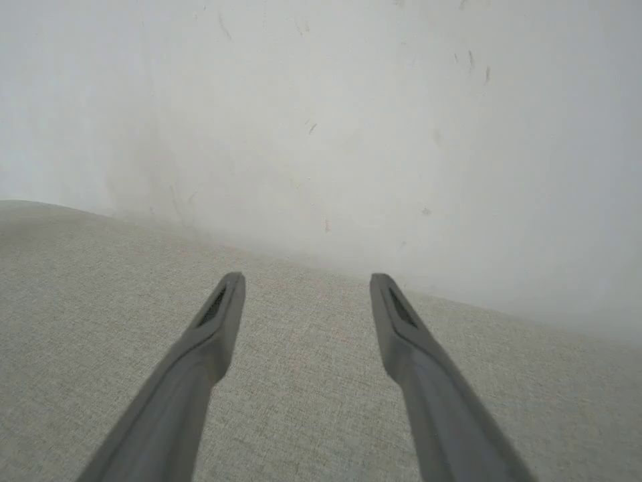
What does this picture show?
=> It shows two dark gripper fingers over a greyish-beige fabric surface, with a scuffed white wall behind it.
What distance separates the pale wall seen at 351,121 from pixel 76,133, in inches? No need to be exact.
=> 19 inches
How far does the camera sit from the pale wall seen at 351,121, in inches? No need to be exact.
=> 15 inches
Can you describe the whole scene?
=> A plain, greyish-beige woven fabric surface fills the lower part of the view, and a white wall with small scuffs and dark marks rises behind it. Two dark grey gripper fingers reach in from the bottom, spread apart with nothing between them. No separate objects are resting on the fabric.
